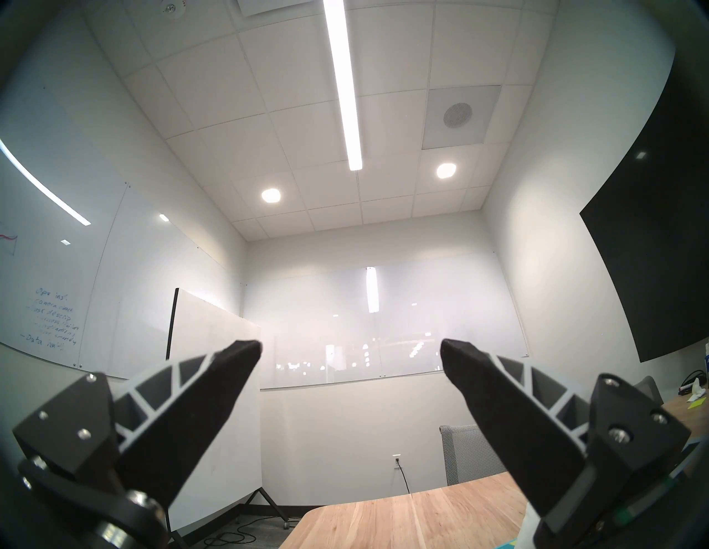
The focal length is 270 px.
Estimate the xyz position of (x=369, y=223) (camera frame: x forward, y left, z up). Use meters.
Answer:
(3.405, -0.213, 0.622)

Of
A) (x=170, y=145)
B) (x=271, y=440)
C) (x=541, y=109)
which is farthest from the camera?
(x=271, y=440)

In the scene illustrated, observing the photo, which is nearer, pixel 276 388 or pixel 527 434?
pixel 527 434

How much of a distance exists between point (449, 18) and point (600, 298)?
206.6 cm

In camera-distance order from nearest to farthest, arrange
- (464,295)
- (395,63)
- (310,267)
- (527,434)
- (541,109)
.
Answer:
(527,434) → (395,63) → (541,109) → (464,295) → (310,267)

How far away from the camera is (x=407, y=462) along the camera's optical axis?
2282mm

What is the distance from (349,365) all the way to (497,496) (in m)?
2.187

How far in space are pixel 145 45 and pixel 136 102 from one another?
1.591 ft

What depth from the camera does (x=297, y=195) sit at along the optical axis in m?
2.809

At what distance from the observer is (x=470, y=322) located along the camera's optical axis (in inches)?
108.69

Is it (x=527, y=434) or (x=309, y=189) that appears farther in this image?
(x=309, y=189)

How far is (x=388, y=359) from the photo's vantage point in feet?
8.850

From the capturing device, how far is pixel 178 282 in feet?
6.728

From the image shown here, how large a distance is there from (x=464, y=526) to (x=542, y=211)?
2.356m

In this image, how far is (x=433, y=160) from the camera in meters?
2.553

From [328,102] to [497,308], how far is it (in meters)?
2.553

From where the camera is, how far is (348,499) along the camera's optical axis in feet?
7.198

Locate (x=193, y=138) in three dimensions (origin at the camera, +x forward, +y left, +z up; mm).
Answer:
(2037, 1317, 1110)

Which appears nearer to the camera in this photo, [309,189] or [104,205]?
[104,205]

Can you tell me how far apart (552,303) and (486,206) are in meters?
1.479

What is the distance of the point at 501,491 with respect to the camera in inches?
24.87

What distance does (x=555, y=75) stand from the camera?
153.2cm

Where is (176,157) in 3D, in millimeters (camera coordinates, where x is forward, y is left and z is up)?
(2162, 1550, 1009)
